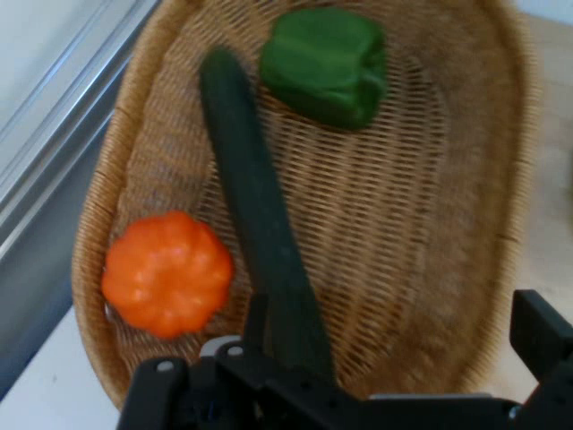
1. Does the pumpkin near [167, 272] lie beyond 5.3 inches of the camera?
Yep
2. closest to cam between pixel [327, 80] and pixel [67, 100]?
pixel [327, 80]
3. Quick one: depth of the cucumber near [256, 210] (inches)? Number only.
13.4
4. How far is the pepper near [328, 64] from me, looking through this camera (inches)? Number only.
13.5
5. How far does the camera sit from pixel [475, 313] (inches)? Number only.
12.1
6. Say which is more distant from the camera: pixel [100, 363] or pixel [363, 190].
pixel [363, 190]
